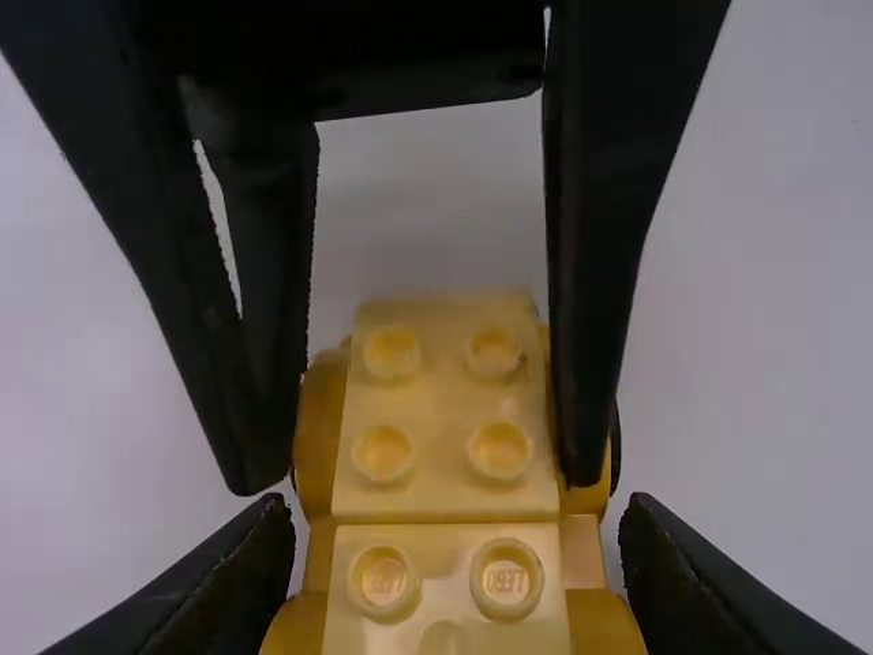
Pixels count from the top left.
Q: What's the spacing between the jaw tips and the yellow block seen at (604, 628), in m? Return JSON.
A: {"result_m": 0.033}
